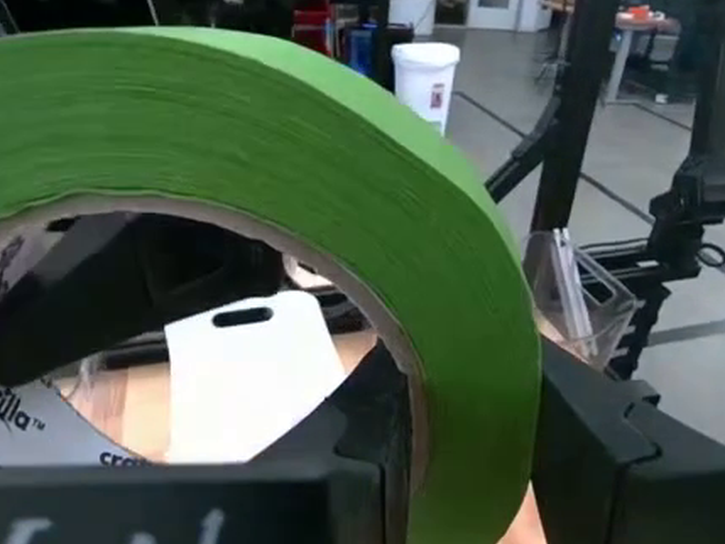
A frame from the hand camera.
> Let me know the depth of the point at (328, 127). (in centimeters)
7.3 centimeters.
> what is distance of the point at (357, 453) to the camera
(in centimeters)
6.1 centimeters.
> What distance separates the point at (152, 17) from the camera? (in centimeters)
16.3 centimeters.
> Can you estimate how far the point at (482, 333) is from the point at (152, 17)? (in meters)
0.140 meters.
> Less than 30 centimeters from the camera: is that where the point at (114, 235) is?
Yes.
